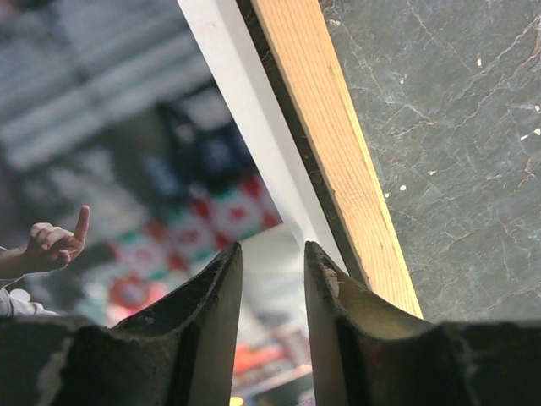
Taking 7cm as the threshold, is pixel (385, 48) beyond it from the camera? yes
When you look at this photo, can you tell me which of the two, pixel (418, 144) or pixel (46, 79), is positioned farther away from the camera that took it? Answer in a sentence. Between pixel (418, 144) and pixel (46, 79), the more distant from the lens is pixel (418, 144).
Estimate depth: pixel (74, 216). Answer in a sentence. From the lens, pixel (74, 216) is about 14.2cm away.
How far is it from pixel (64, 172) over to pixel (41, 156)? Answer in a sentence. Taking depth into account, pixel (64, 172) and pixel (41, 156) are 0.9cm apart.
